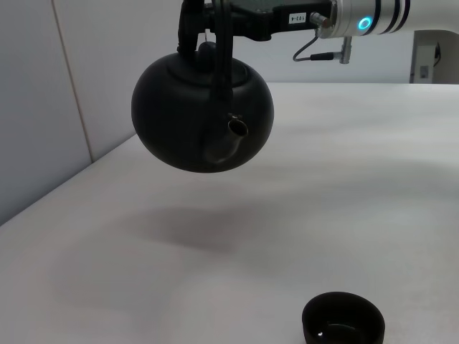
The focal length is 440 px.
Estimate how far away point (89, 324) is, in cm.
34.6
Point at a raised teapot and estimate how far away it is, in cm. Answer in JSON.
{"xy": [202, 118], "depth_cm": 33.9}
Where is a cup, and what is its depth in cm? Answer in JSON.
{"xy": [343, 322], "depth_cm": 30.7}
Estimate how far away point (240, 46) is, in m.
0.90
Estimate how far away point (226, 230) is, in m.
0.44
